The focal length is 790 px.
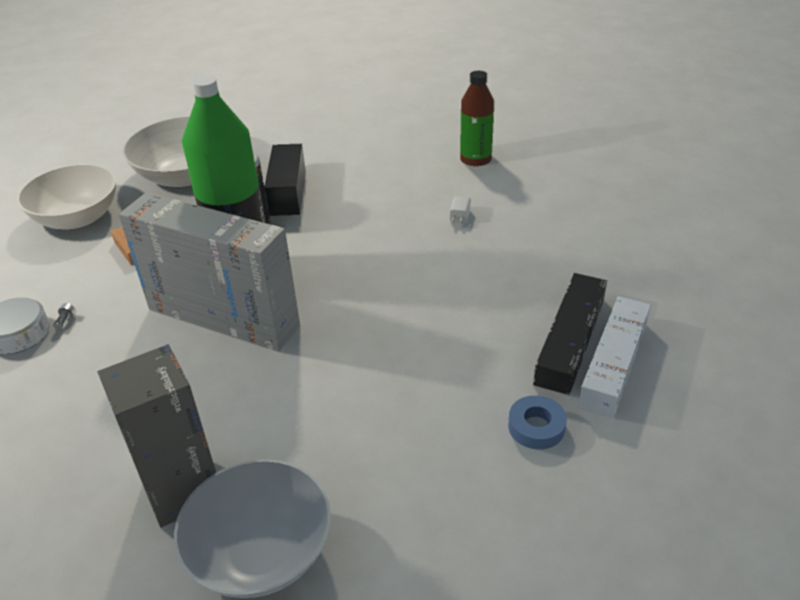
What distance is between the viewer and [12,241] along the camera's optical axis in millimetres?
1266

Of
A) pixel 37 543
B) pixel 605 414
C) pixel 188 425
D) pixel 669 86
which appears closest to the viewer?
pixel 188 425

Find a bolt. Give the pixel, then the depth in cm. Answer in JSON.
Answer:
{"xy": [64, 315], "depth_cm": 110.0}

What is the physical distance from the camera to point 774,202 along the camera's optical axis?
127.7 cm

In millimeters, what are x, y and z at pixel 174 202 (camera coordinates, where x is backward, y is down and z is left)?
(-1034, -128, 296)

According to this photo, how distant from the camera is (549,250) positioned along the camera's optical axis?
1.20 metres

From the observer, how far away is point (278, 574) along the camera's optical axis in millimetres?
799

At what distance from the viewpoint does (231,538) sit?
834 mm

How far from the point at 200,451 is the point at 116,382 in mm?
115

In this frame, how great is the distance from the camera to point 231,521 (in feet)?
2.78

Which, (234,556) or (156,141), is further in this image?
(156,141)

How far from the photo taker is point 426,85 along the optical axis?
1.64 meters

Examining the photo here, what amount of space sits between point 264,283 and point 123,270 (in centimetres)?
33.8

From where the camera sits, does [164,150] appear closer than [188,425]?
No

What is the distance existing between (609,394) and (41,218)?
0.89 m

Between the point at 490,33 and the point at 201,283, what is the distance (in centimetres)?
110.7

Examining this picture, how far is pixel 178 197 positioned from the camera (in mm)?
1348

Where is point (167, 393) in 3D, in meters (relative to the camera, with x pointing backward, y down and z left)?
(-0.750, 0.089, 0.221)

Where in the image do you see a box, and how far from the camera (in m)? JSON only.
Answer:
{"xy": [213, 269], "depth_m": 1.003}
